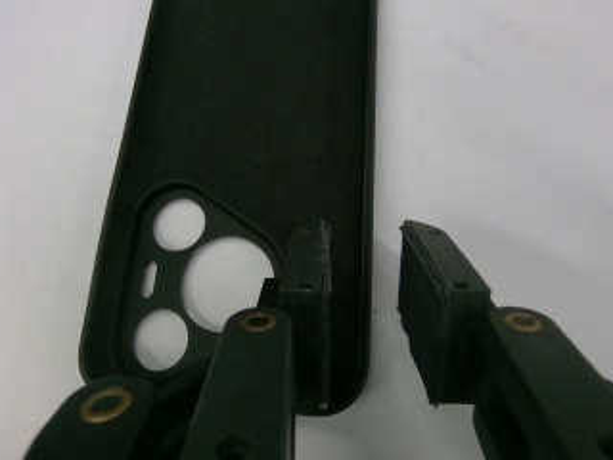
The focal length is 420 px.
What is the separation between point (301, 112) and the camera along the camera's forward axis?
138 mm

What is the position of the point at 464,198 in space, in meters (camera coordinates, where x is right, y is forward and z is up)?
(0.049, 0.125, 0.010)

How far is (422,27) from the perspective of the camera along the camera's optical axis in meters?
0.143

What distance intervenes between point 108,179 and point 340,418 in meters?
0.106

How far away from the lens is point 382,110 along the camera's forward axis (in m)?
0.136

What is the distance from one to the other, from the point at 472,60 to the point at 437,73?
0.013 m

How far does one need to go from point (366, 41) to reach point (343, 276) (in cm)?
8.2

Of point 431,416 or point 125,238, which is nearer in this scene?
point 431,416

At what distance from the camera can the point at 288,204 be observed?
13.0cm

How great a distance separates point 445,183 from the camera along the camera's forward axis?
0.418 feet

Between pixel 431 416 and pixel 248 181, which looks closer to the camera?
pixel 431 416

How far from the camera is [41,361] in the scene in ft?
0.421

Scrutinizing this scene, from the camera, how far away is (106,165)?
0.143 m

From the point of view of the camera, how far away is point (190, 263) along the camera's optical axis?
0.129 metres

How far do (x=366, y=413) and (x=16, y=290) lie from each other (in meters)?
0.114

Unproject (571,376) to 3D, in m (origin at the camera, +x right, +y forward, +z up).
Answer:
(0.036, 0.055, -0.020)
